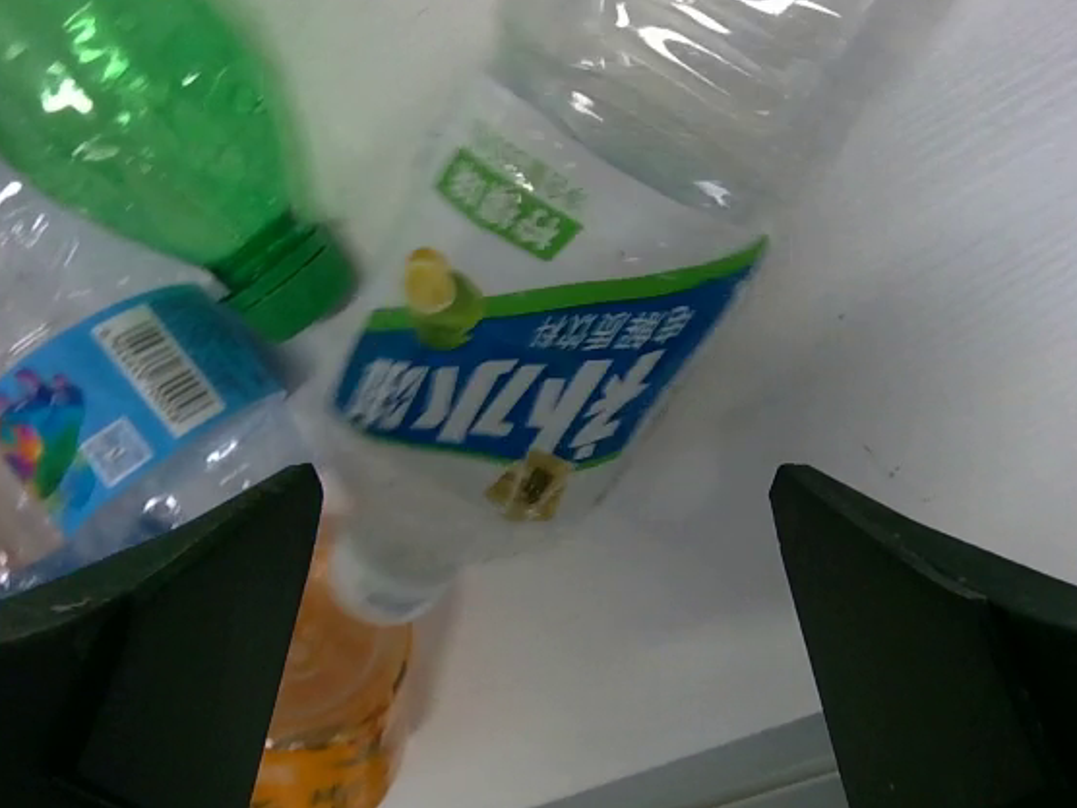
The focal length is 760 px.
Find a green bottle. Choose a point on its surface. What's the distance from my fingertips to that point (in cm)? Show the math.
Where the fingertips would meet: pixel (543, 483), depth ≈ 14.9 cm
Green bottle: pixel (99, 88), depth ≈ 16.6 cm
Forward = object depth - fingertip depth = 16.6 - 14.9 = 1.7 cm
Right of the fingertips ≈ -9.8 cm
Down from the fingertips ≈ -8.4 cm
Total distance = sqrt(forward^2 + right^2 + down^2) = sqrt(1.7^2 + (-9.8)^2 + (-8.4)^2) = 13.0 cm
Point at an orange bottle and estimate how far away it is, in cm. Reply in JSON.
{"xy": [332, 727], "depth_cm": 19.1}
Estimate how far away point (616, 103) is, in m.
0.175
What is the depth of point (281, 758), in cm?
18.7
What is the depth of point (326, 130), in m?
0.198
